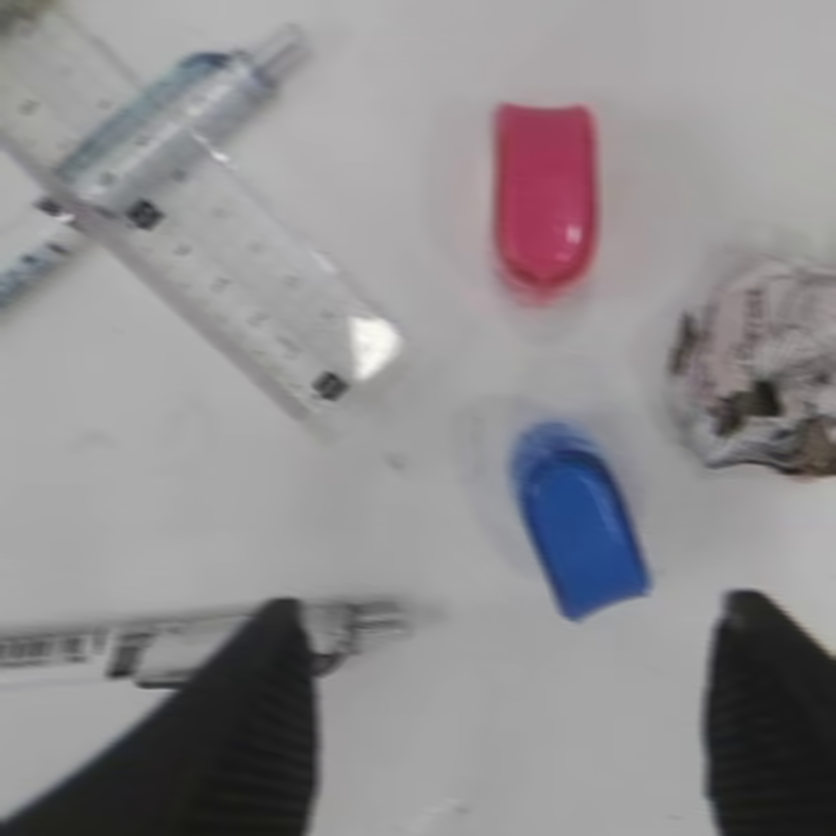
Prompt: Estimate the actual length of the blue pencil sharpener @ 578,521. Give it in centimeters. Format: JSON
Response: {"value_cm": 3.8}

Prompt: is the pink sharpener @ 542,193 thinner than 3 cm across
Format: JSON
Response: {"value": true}

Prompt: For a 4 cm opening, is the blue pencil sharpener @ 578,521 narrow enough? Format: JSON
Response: {"value": true}

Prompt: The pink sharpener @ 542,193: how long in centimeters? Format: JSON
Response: {"value_cm": 3.6}

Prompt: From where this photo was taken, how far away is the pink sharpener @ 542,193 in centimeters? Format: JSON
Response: {"value_cm": 18.5}

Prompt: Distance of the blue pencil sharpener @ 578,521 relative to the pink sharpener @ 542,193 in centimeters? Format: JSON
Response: {"value_cm": 6.1}

